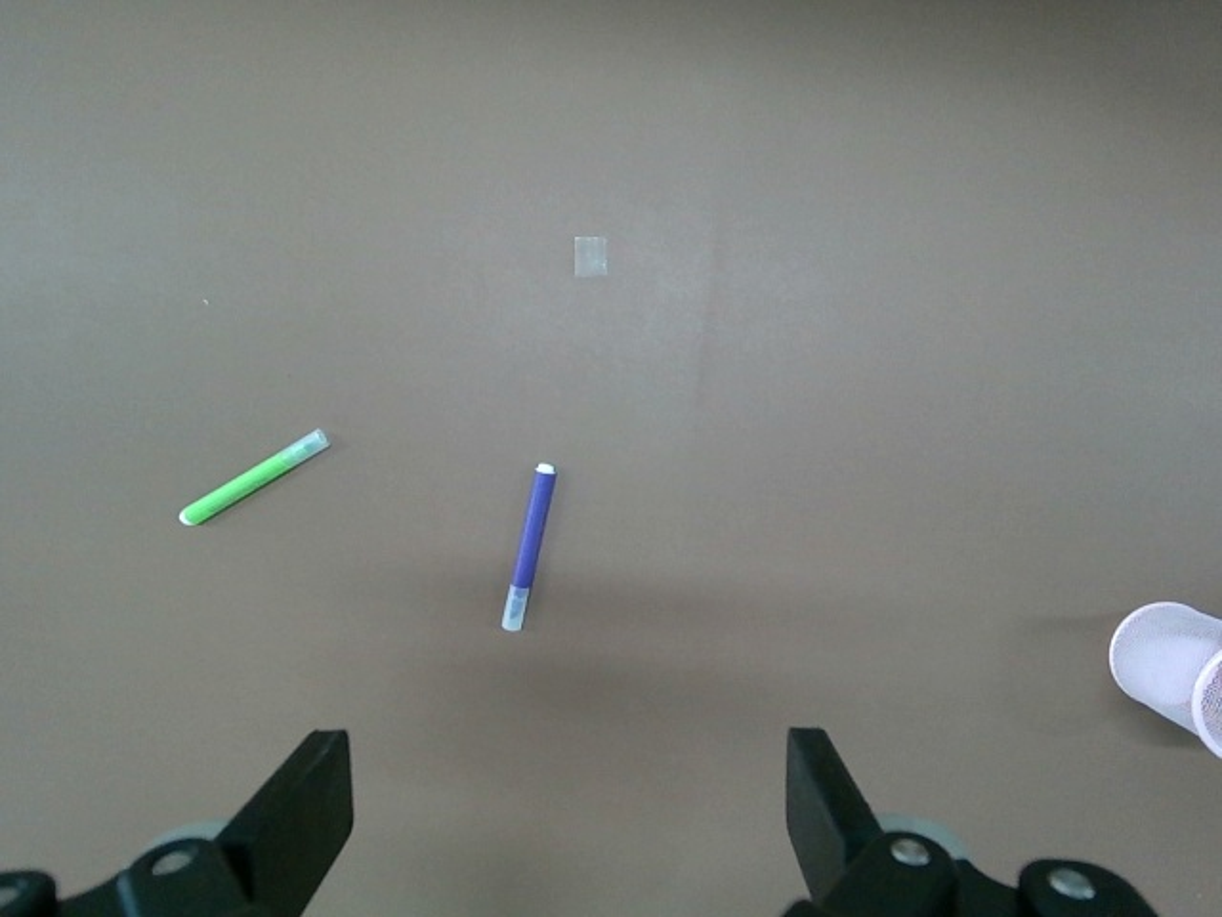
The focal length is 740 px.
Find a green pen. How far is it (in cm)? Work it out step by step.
Location: (308, 447)
Edges: (181, 522), (325, 436)
Size in pixels = √((325 − 181)² + (522 − 436)²) = 168 px
True size ≈ 13.5 cm
Depth = focal length × true size / size in pixels = 740 × 13.5 / 168 = 59.5 cm
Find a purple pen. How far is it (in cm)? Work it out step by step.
Location: (545, 476)
Edges: (510, 631), (547, 465)
Size in pixels = √((547 − 510)² + (631 − 465)²) = 170 px
True size ≈ 13.4 cm
Depth = focal length × true size / size in pixels = 740 × 13.4 / 170 = 58.3 cm
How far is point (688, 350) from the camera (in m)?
0.56
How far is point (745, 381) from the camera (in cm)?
56.2
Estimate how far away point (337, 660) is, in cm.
59.1
